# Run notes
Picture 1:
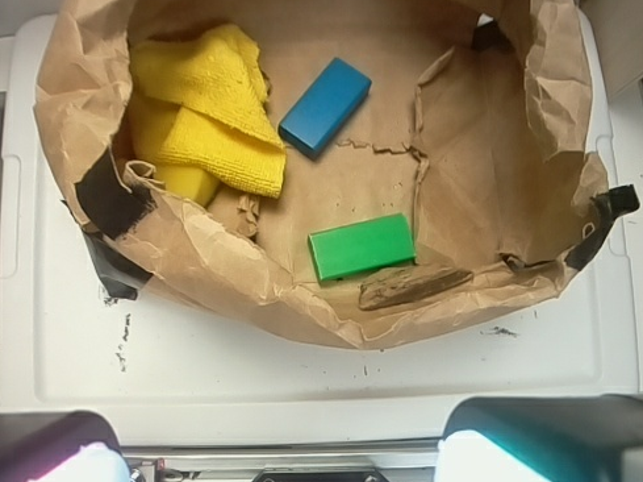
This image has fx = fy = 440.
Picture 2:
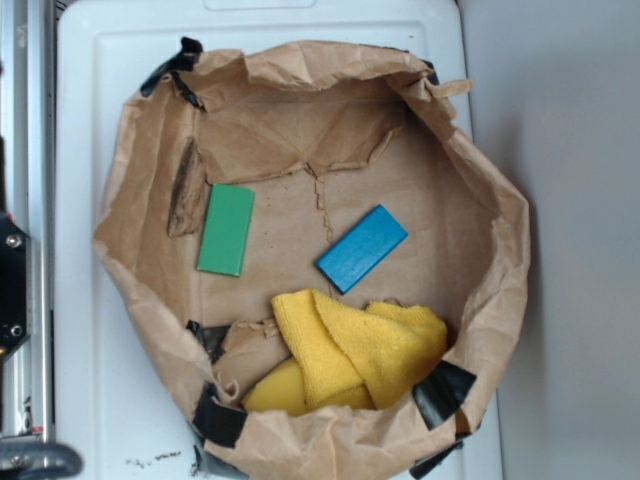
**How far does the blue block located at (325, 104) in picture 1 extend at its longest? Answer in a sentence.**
Physically, the blue block located at (325, 104) in picture 1 is about 6.4 centimeters in length.

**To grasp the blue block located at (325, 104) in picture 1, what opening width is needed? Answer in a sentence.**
From the image, the width of the blue block located at (325, 104) in picture 1 is estimated at 3.2 centimeters.

